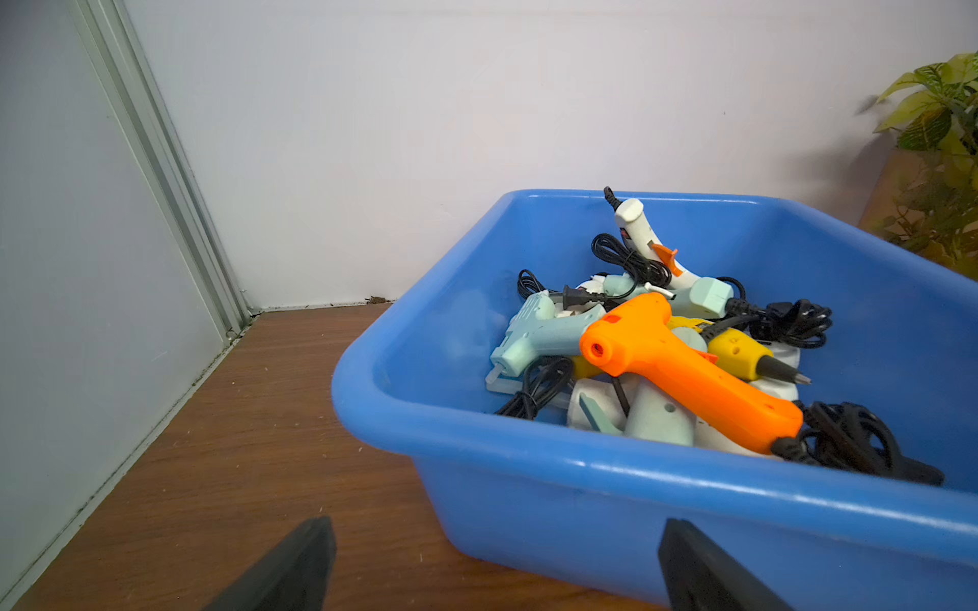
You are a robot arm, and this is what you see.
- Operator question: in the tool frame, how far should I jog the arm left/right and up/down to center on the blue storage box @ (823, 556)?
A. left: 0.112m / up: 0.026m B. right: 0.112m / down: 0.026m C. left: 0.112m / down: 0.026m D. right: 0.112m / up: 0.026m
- B
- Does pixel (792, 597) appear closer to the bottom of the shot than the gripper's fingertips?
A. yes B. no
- A
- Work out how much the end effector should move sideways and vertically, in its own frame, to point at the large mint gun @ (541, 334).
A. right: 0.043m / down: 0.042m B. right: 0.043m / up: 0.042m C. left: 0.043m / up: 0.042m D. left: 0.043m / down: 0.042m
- A
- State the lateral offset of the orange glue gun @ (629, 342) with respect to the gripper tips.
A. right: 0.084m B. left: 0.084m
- A
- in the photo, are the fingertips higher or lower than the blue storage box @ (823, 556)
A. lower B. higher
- B
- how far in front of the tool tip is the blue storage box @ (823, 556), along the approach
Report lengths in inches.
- 0.3in
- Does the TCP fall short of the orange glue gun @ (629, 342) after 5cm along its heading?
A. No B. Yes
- B
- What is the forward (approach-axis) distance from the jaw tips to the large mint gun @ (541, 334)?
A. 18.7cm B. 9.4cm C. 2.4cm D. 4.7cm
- A
